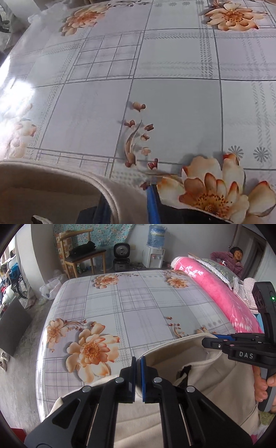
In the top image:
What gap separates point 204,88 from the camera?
20.4 cm

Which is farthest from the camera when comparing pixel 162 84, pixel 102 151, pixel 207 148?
pixel 162 84

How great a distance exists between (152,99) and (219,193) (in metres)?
0.116

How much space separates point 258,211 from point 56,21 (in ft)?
1.585

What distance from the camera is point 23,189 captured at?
5.36 inches

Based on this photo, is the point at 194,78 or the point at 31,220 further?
the point at 194,78

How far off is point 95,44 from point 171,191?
0.243 meters

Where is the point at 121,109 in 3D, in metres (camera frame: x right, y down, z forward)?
(-0.018, -0.003, 0.216)

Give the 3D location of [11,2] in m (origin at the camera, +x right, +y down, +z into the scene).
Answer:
(-0.973, -0.932, 1.205)

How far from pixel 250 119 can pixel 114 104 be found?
0.143m

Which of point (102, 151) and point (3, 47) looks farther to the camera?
point (3, 47)

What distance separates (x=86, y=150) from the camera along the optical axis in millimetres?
199

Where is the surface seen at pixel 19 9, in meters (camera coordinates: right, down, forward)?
(-0.919, -0.873, 1.271)

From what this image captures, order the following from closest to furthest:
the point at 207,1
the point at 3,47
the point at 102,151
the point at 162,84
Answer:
the point at 102,151, the point at 162,84, the point at 207,1, the point at 3,47

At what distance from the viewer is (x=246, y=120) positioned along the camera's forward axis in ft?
0.566

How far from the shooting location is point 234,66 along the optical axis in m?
0.210

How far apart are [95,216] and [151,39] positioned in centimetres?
24.3

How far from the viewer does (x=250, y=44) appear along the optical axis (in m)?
0.220

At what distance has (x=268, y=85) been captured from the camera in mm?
182

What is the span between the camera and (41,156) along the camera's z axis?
0.210 metres

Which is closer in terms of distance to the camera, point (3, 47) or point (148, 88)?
point (148, 88)

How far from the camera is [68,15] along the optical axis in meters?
0.398

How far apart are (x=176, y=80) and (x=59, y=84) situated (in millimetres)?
160
